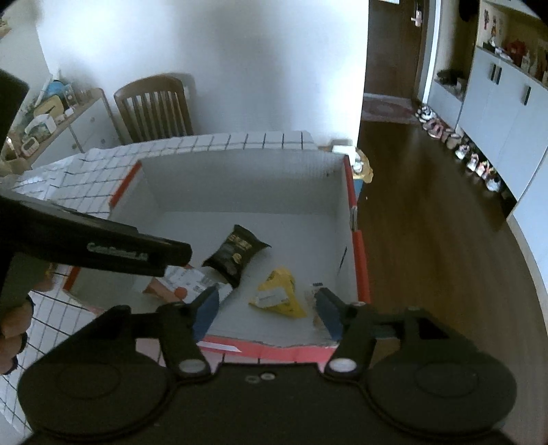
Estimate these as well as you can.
Determine whether the yellow packet at (279, 294) is located at a distance greater than 200 mm from the camera. True or false?
Answer: true
Of the surface at (205, 161) and the surface at (154, 344), which one is farther from the camera? Tell me briefly.
Answer: The surface at (205, 161) is more distant.
Give me the range from the camera to the surface at (92, 155). Tell me briefly.
Answer: Approximately 555 mm.
